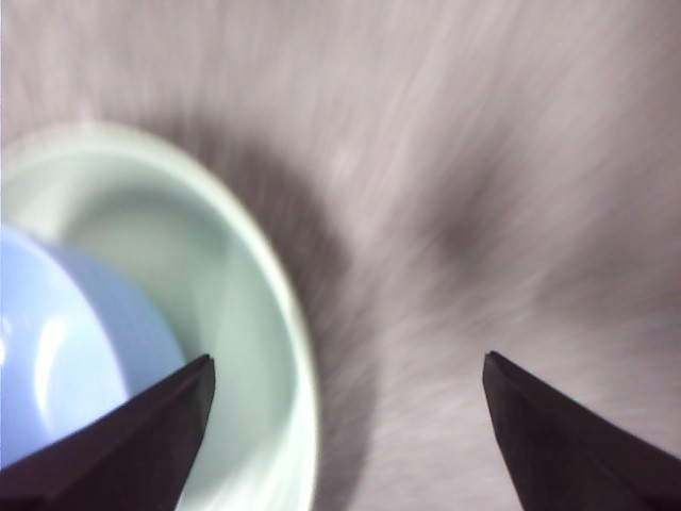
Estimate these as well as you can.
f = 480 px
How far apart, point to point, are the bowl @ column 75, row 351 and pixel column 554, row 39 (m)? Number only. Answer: 0.21
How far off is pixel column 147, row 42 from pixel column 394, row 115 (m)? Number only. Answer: 0.11
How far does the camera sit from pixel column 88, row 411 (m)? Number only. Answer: 0.20
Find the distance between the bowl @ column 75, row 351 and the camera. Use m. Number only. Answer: 0.20
